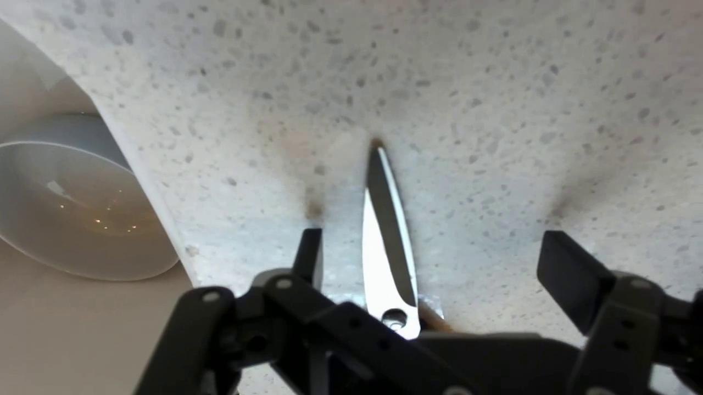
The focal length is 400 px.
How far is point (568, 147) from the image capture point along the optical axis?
13.4 cm

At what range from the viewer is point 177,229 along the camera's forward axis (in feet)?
0.521

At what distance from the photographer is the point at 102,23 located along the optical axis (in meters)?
0.105

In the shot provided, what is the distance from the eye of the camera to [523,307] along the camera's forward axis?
0.201 m

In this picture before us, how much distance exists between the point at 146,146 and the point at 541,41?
0.123 metres

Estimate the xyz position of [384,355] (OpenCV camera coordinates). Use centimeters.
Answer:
(0.6, 3.1, 8.1)

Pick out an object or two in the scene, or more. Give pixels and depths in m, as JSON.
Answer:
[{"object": "scissors", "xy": [386, 241], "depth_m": 0.161}, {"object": "bowl", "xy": [82, 203], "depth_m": 0.421}]

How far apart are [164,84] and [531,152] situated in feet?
0.385

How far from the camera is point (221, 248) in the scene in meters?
0.166

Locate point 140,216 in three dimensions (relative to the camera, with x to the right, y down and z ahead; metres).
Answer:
(-0.230, 0.019, 0.434)

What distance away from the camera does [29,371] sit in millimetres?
360

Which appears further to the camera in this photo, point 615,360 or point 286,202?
point 286,202

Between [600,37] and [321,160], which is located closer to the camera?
[600,37]

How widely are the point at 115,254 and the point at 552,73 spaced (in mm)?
452

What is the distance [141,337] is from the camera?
0.384 meters

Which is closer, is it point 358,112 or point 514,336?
point 514,336

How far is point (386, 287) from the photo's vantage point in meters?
0.180

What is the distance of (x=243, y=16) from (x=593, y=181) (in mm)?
128
